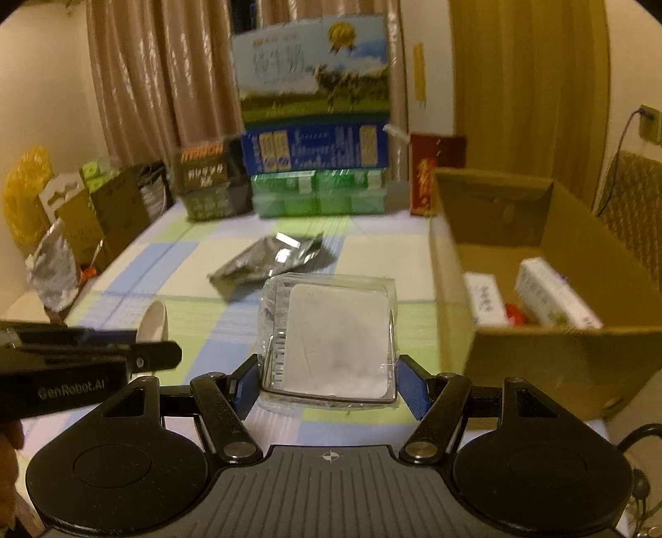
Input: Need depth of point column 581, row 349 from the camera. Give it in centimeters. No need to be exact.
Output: 16cm, roughly.
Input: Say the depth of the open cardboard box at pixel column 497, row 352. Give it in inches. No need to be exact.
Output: Looks like 7in.
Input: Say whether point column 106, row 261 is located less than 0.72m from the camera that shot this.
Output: Nope.
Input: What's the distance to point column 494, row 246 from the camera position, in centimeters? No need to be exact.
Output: I'd say 46cm.
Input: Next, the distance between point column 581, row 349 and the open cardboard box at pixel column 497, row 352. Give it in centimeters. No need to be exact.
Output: About 7cm apart.
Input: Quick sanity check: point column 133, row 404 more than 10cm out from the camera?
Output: Nope.
